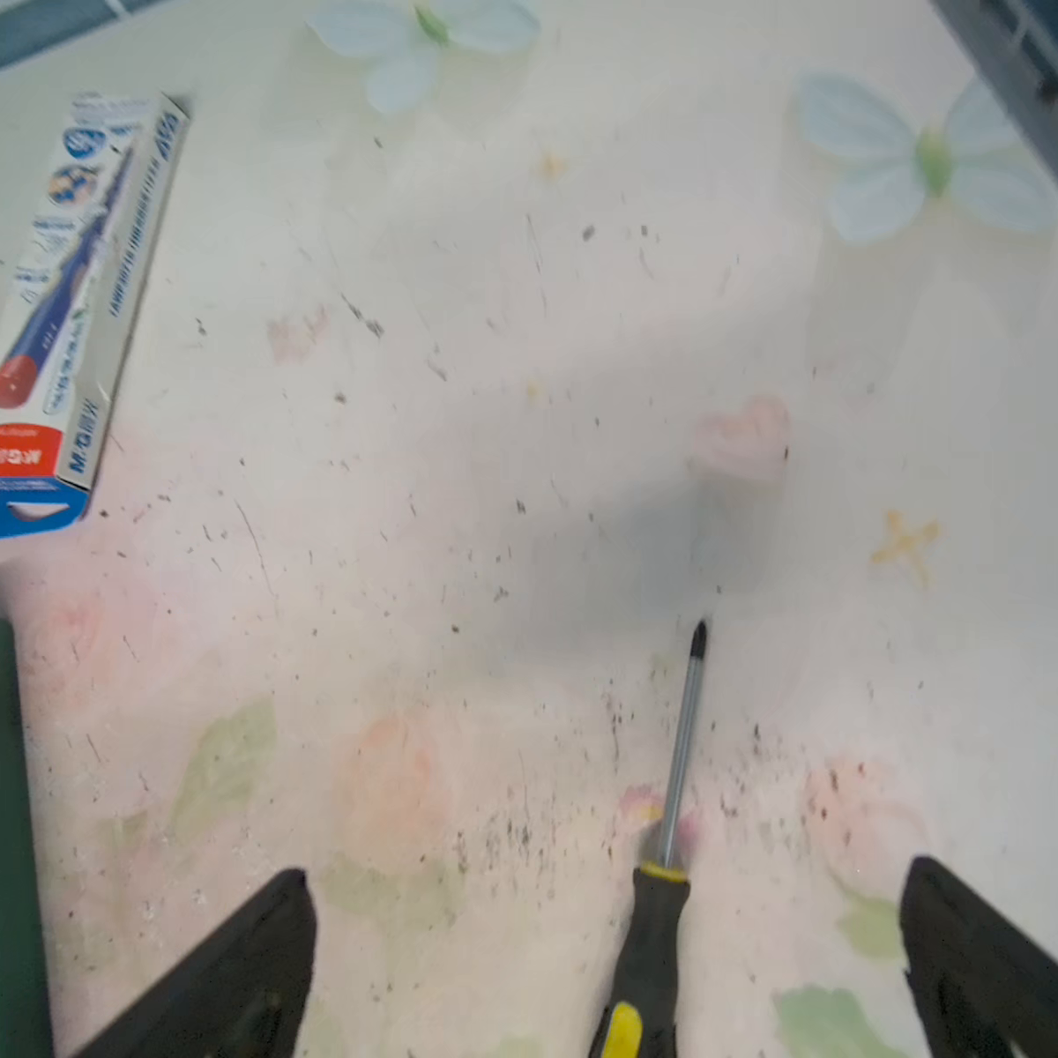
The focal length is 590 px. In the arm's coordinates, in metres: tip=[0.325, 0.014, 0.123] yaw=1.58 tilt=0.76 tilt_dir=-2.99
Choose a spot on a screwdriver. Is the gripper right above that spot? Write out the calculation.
Screwdriver: pixel (659, 914)
Where the gripper would land: (646, 807)
Gap right in the picture ≈ 0.004 m
Gap up in the picture ≈ -0.027 m
Picture right, in the arm's axes = (cos(yaw), sin(yaw)) = (cos(1.58), sin(1.58)) = (-0.009, 1.000)
Picture up, in the arm's axes = (-sin(yaw), cos(yaw)) = (-1.000, -0.009)
Move = gap right × picture right + gap up × picture up = 0.004 × (-0.009, 1.000) + (-0.027) × (-1.000, -0.009) = (0.027, 0.004) m
Goal = tip + move = (0.325, 0.014) + (0.027, 0.004) = (0.352, 0.018) m
Distance to move = √(0.027² + 0.004²) = 0.027 m
Lined up (within 0.02 m)? 0.027 ≥ 0.02, so no
